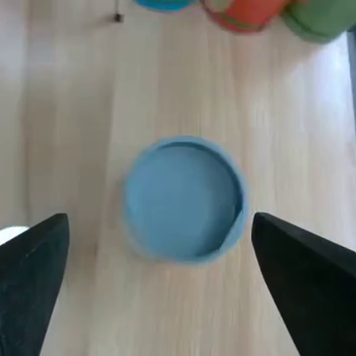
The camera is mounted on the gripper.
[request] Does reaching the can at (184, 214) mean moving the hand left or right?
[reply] right
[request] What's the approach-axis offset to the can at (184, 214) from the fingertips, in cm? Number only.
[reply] 5.0
